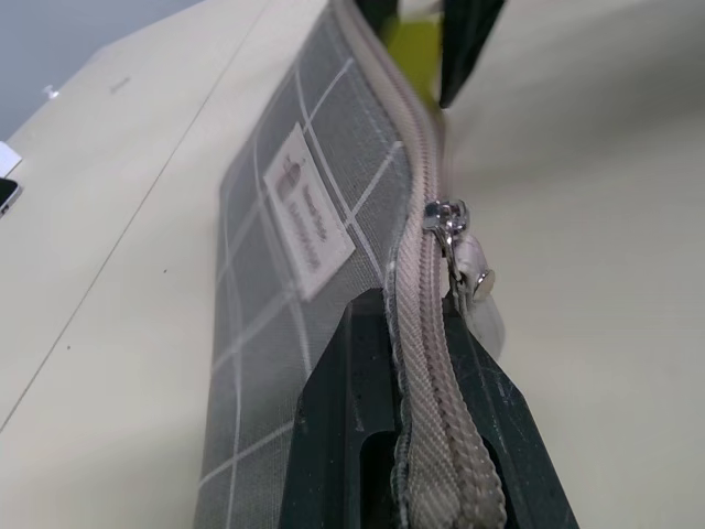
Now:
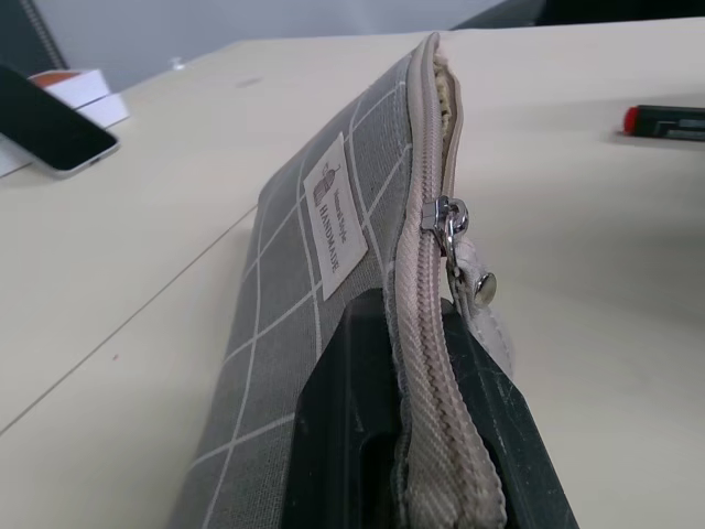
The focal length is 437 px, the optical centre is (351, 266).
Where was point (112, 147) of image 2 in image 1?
[15, 191]
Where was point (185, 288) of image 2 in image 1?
[115, 281]
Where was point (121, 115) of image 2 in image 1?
[15, 160]
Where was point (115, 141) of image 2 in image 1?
[16, 185]
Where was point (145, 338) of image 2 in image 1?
[94, 332]
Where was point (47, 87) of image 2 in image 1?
out of view
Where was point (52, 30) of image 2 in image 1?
out of view
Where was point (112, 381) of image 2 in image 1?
[78, 374]
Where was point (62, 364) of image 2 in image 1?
[33, 380]
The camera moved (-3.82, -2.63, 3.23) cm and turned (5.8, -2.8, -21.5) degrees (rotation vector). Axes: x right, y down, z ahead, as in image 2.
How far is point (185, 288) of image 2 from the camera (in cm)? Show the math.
Match in image 1: (115, 281)
Lens distortion: small
Corrected for the turn = (115, 281) rotated by (-5.8, 2.8, 21.5) degrees = (144, 242)
Disparity in y = 242 - 288 = -46 px
Pixels from centre = 242 - 266 = -24 px
Depth = (focal length · move down - pixels from centre · move ahead) / disparity = (437 · (-2.63) - (-24) · 3.23) / (-46) = (-1149.31 - (-77.52)) / (-46) = -1071.79 / (-46) = 23.3 cm
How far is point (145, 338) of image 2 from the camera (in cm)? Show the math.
Match in image 1: (94, 332)
Lens distortion: small
Corrected for the turn = (94, 332) rotated by (-5.8, 2.8, 21.5) degrees = (105, 281)
Disparity in y = 281 - 338 = -57 px
Pixels from centre = 281 - 266 = 15 px
Depth = (focal length · move down - pixels from centre · move ahead) / disparity = (437 · (-2.63) - 15 · 3.23) / (-57) = (-1149.31 - 48.45) / (-57) = -1197.76 / (-57) = 21.0 cm
